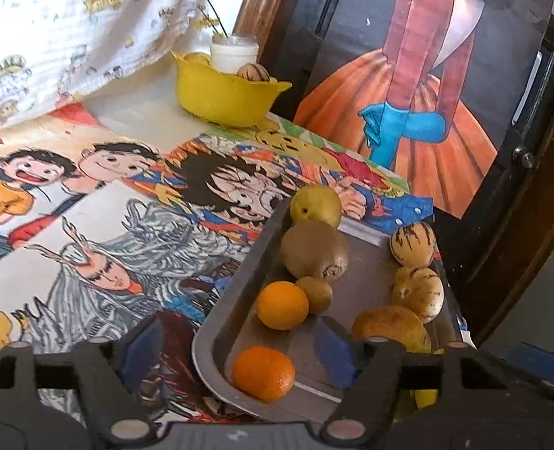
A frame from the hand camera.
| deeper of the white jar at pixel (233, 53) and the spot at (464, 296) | The spot at (464, 296) |
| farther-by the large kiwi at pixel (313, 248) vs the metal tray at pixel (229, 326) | 2.8 inches |
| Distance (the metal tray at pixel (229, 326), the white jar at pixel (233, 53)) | 18.7 inches |
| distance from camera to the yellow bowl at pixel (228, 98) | 21.6 inches |
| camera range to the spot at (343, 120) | 37.8 inches |
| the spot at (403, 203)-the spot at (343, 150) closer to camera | The spot at (403, 203) |
